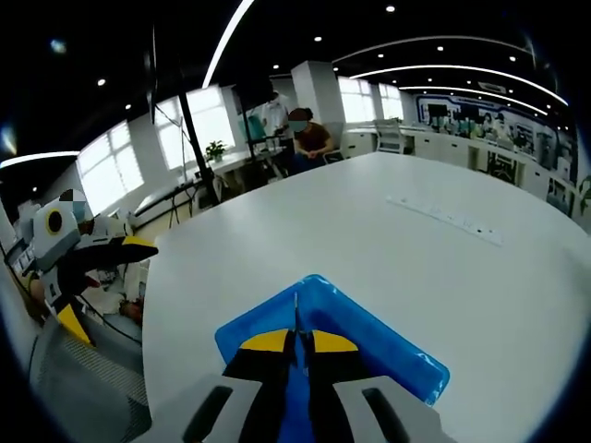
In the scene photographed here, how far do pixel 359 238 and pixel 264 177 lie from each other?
226.8cm

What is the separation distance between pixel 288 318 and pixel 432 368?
15.0 centimetres

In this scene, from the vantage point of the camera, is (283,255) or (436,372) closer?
(436,372)

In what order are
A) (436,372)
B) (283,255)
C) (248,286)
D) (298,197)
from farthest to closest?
(298,197)
(283,255)
(248,286)
(436,372)

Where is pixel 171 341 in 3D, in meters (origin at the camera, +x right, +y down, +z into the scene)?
(-0.176, 0.147, 0.200)

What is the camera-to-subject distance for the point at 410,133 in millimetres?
2005

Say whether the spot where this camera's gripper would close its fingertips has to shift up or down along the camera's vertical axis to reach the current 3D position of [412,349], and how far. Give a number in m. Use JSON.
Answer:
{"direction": "down", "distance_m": 0.022}

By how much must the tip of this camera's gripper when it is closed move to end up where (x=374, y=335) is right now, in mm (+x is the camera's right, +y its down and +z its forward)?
(60, 22, 14)

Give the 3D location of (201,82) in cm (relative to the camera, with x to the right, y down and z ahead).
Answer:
(-194.0, -308.7, 264.8)

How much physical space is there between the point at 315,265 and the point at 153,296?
1.012 ft

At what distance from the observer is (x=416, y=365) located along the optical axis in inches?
4.05

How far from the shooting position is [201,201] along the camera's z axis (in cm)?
197.5

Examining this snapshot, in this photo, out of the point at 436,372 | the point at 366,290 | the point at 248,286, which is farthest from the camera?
the point at 248,286

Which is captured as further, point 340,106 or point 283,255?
point 340,106

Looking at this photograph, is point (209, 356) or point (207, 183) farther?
point (207, 183)

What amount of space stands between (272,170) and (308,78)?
220.0cm

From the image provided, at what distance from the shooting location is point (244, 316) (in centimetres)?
16.9

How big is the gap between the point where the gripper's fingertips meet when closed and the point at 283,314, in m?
0.071

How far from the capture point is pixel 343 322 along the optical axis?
0.175 m

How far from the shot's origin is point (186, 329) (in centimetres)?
21.6

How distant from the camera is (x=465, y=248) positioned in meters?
0.238

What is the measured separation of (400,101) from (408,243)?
24.032ft

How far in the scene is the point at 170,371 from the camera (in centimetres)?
15.8

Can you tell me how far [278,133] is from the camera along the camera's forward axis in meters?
2.151

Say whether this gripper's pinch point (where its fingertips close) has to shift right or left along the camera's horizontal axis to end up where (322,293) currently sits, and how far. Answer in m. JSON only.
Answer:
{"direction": "right", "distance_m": 0.021}

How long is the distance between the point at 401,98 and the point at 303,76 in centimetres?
427.3

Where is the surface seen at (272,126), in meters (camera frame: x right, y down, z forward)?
(-0.322, -1.387, 2.194)
